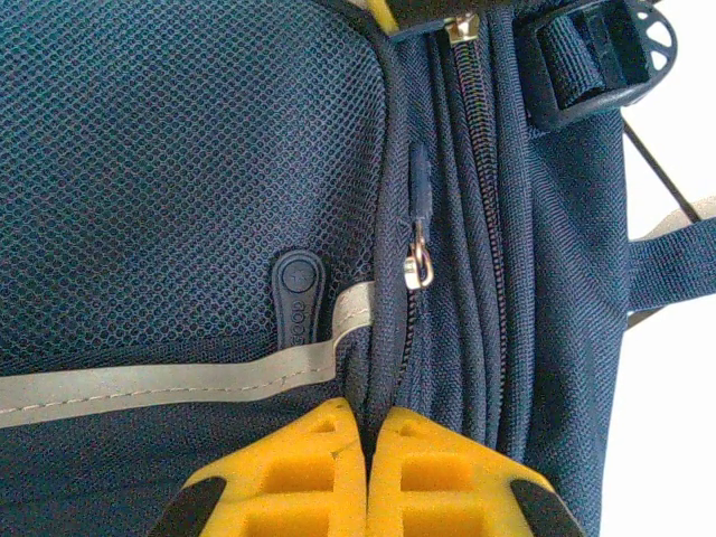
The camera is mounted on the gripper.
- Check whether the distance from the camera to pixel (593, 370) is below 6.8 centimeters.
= no
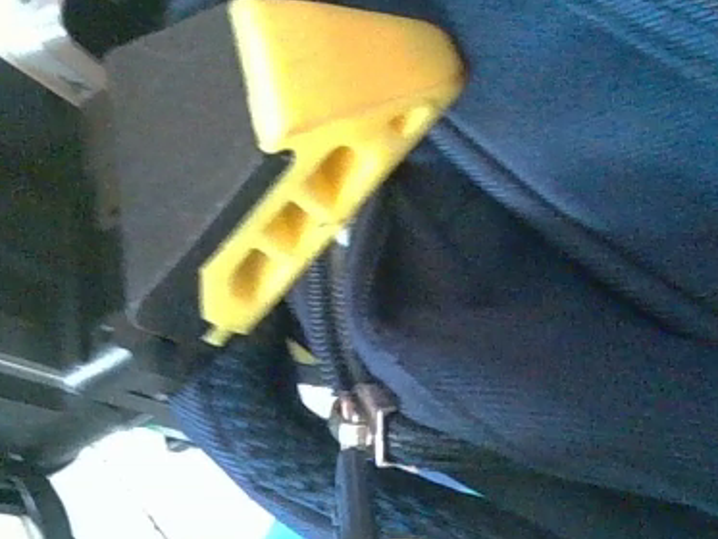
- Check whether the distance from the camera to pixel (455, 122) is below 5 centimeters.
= no
